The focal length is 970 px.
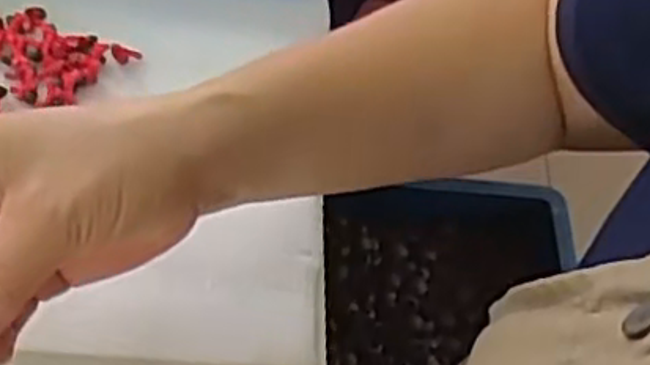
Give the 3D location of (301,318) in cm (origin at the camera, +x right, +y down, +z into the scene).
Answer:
(-1.0, 5.6, 39.7)

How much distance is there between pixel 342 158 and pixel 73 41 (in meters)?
0.165

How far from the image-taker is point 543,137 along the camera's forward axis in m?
0.422

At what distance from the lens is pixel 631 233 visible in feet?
0.926

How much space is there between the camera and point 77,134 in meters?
0.304

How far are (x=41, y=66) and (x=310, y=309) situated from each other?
6.99 inches

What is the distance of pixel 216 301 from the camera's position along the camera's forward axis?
0.393m

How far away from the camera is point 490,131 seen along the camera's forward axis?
1.344ft

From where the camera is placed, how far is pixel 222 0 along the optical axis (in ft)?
1.683

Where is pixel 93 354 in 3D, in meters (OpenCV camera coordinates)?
(-0.091, 0.067, 0.369)

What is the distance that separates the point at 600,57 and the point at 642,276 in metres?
0.101

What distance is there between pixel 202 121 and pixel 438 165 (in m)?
0.126

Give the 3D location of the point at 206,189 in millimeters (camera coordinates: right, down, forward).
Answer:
(-41, 2, 334)

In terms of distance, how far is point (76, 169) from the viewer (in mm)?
297

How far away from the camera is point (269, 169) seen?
353 millimetres

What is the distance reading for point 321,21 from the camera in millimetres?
522
